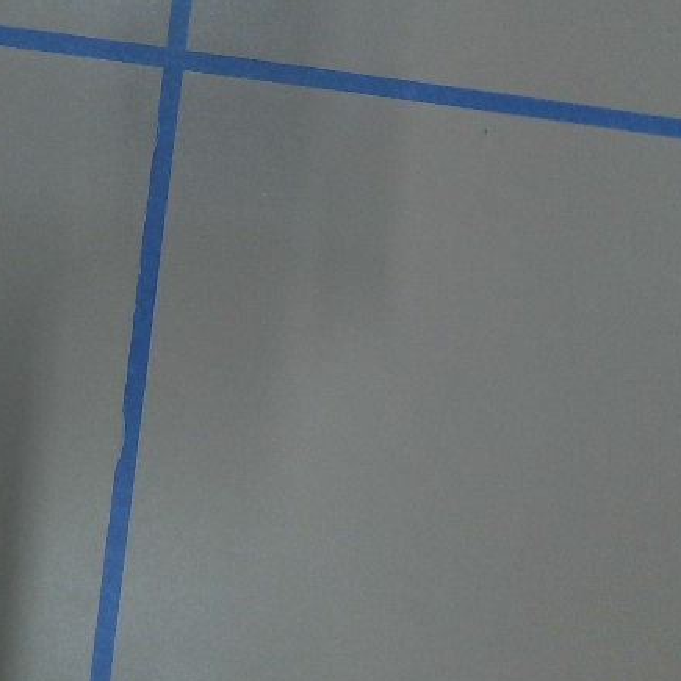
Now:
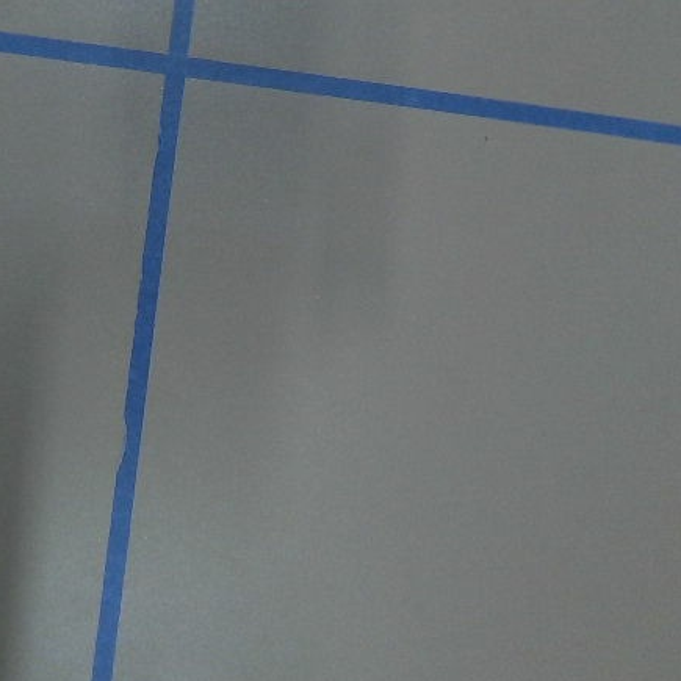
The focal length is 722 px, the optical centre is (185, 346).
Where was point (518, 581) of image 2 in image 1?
[519, 577]
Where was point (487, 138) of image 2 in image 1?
[487, 132]
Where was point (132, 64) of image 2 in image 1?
[130, 58]
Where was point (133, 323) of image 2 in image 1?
[132, 318]
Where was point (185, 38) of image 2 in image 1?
[183, 31]
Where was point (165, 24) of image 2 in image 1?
[163, 17]
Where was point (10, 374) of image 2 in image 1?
[8, 370]
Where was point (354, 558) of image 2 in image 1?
[354, 553]
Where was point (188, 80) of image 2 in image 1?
[187, 73]
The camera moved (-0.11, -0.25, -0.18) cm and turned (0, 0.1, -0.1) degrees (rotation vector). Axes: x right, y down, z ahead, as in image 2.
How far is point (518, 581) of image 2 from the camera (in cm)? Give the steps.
Same point in image 1: (519, 577)
Lens distortion: small
Without the rotation = (519, 577) rotated by (0, -0.1, 0.1) degrees = (517, 577)
Shift in y = 577 - 581 = -4 px, too small to triangulate
Estimated depth ≈ 37.8 cm
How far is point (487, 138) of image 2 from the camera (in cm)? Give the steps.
Same point in image 1: (487, 132)
Lens distortion: small
Without the rotation = (487, 132) rotated by (0, -0.1, 0.1) degrees = (486, 133)
Shift in y = 133 - 138 = -5 px, too small to triangulate
Estimated depth ≈ 37.9 cm
